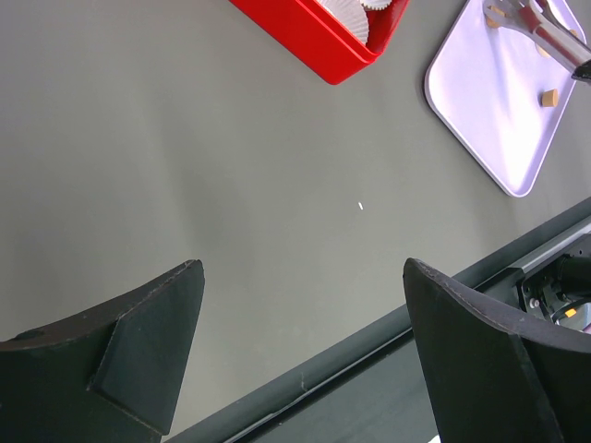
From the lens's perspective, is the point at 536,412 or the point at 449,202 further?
the point at 449,202

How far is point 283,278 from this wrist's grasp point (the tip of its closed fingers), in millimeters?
179

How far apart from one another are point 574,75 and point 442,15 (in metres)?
0.16

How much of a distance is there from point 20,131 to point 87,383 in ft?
0.78

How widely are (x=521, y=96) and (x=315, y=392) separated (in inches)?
18.19

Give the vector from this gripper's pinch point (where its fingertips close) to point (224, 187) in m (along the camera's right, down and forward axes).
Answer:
(-0.064, -0.048, 0.151)

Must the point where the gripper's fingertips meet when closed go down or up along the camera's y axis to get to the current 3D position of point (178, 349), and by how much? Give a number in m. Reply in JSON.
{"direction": "down", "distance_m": 0.024}

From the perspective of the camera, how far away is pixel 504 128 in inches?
18.41

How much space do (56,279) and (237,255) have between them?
0.427 ft

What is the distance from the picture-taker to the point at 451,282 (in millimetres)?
111

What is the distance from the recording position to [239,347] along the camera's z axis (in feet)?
1.00

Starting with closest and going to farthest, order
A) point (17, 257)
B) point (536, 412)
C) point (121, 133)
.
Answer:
point (536, 412) → point (17, 257) → point (121, 133)

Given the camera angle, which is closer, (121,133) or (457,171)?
(121,133)

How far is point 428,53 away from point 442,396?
0.40 m

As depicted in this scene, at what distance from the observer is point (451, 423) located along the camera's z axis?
101 millimetres

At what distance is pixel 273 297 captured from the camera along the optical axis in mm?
320

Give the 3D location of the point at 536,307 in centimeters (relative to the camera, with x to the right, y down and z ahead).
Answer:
(31.6, 11.5, 47.8)

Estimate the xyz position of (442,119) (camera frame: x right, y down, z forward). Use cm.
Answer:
(16.2, -11.7, 40.9)

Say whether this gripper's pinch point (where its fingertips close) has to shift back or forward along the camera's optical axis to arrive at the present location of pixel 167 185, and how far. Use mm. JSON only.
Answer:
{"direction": "forward", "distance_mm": 131}

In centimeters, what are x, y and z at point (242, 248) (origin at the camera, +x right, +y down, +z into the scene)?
(-4.9, 2.3, 30.7)

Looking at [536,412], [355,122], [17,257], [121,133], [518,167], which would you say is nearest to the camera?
[536,412]

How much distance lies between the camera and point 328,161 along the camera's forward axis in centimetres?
34.7

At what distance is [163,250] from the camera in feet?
0.91

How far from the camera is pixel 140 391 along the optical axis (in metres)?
0.09

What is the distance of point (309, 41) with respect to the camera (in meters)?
0.30

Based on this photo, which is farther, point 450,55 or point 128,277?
point 450,55

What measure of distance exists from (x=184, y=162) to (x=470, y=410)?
0.26 meters
